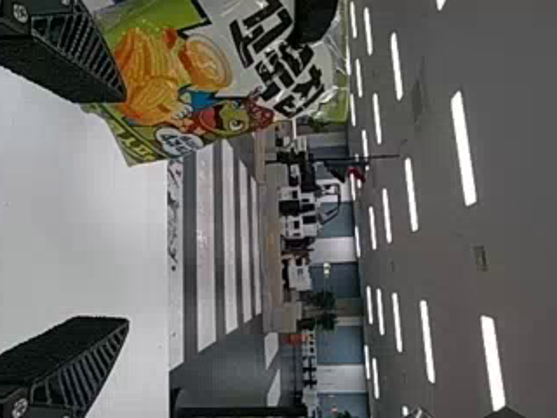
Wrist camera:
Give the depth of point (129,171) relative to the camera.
58.0cm
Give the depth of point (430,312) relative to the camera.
586.5cm
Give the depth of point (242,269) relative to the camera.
513.4cm
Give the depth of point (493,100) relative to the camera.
352.9cm
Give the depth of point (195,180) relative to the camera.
333.7cm
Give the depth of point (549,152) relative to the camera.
274.7cm
